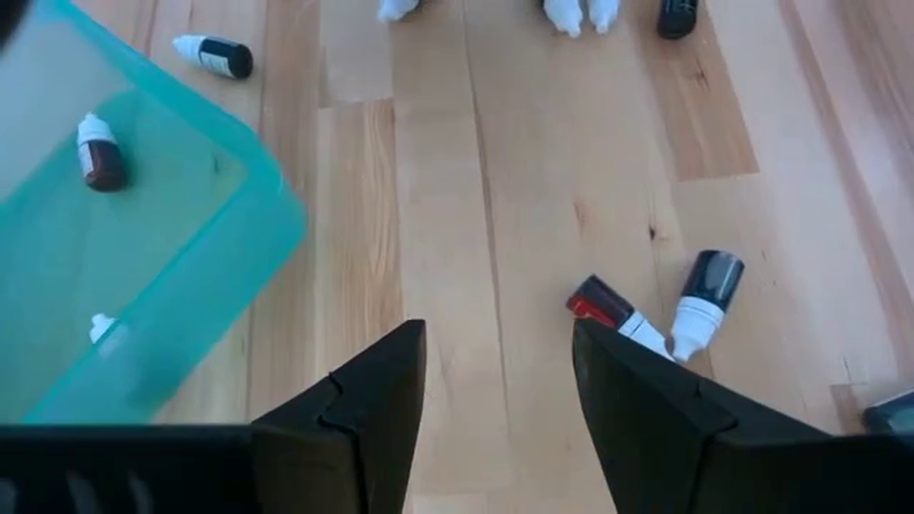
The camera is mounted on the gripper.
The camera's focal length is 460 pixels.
**Question:** Operator question: how far should I jog the arm left/right and up/down to center on the small dark food coloring bottle seen at x=96, y=143?
a) 8.3 inches left and 1.2 inches up b) 8.3 inches right and 1.2 inches up c) 8.3 inches left and 1.2 inches down d) 8.3 inches right and 1.2 inches down
**Answer:** a

**Question:** From the wrist camera, does the white cap seen at x=700, y=314 show up left or right of the gripper?
a) left b) right
**Answer:** b

**Question:** What is the forward (approach-axis) distance from the jaw tips to the white cap seen at x=700, y=314?
a) 2.9 inches b) 4.4 inches
**Answer:** a

**Question:** How far in the gripper's pointing direction does the small dark food coloring bottle seen at x=96, y=143 lie beyond the fingertips?
a) 22.4 inches b) 3.4 inches c) 11.9 inches d) 6.3 inches
**Answer:** d

